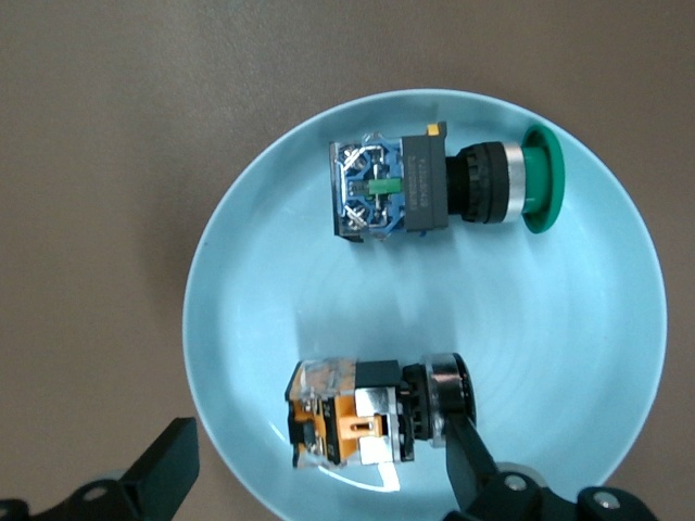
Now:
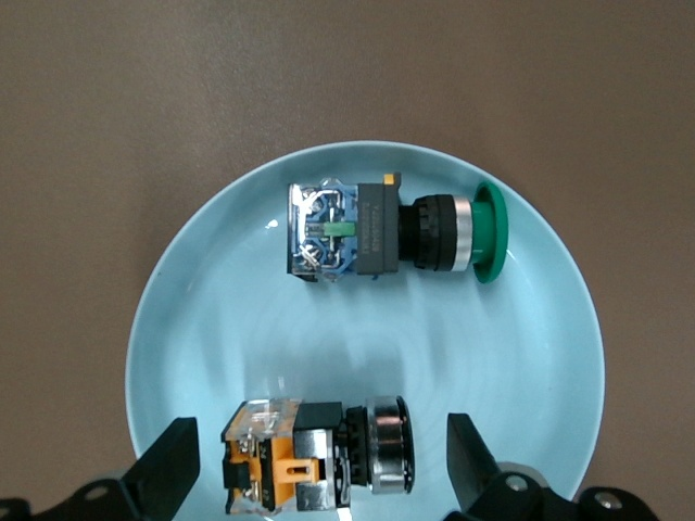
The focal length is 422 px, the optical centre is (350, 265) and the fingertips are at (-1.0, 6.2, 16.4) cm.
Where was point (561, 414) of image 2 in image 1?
[618, 363]
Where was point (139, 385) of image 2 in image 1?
[196, 350]
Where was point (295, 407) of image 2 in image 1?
[352, 366]
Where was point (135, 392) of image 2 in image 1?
[193, 357]
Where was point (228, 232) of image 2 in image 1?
[269, 198]
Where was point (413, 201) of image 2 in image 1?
[458, 151]
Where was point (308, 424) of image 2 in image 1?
[368, 382]
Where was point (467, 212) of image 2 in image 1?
[519, 159]
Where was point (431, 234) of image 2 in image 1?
[482, 186]
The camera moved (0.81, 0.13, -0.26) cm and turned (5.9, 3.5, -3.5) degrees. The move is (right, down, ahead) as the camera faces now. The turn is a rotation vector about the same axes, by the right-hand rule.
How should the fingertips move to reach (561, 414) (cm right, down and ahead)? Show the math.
Same point in image 1: (618, 363)
Lens distortion: small
Without the rotation = (618, 363) rotated by (-5.9, -3.5, 3.5) degrees = (583, 421)
Shift in x = 583 - 561 = 22 px
Pixels from centre = 583 - 350 = 233 px
Depth = (focal length × move right - pixels from centre × move ahead) / shift = (422 × 0.81 - 233 × (-0.26)) / 22 = (341.82 - (-60.58)) / 22 = 402.4 / 22 = 18.3 cm
Right of the camera = (x - centre x) × depth / focal length = (561 - 350) × 18.3 / 422 = 9.2 cm
Down from the camera = (y - centre y) × depth / focal length = (414 - 265) × 18.3 / 422 = 6.5 cm
From the fingertips = (right, down, depth) - fingertips = (9.2, 6.5, 18.3) - (-1.0, 6.2, 16.4) = (10.2, 0.3, 1.9) cm
If I closed now, would that point be between the fingertips? no
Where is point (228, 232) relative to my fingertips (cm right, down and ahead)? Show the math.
Same point in image 1: (269, 198)
Lens distortion: small
Without the rotation = (269, 198) rotated by (-5.9, -3.5, 3.5) degrees = (246, 236)
Shift in x = 246 - 228 = 18 px
Pixels from centre = 246 - 350 = -104 px
Depth = (focal length × move right - pixels from centre × move ahead) / shift = (422 × 0.81 - (-104) × (-0.26)) / 18 = (341.82 - 27.04) / 18 = 314.78 / 18 = 17.5 cm
Right of the camera = (x - centre x) × depth / focal length = (228 - 350) × 17.5 / 422 = -5.1 cm
Down from the camera = (y - centre y) × depth / focal length = (232 - 265) × 17.5 / 422 = -1.4 cm
From the fingertips = (right, down, depth) - fingertips = (-5.1, -1.4, 17.5) - (-1.0, 6.2, 16.4) = (-4.1, -7.6, 1.1) cm
If I closed now, would that point be between the fingertips? no
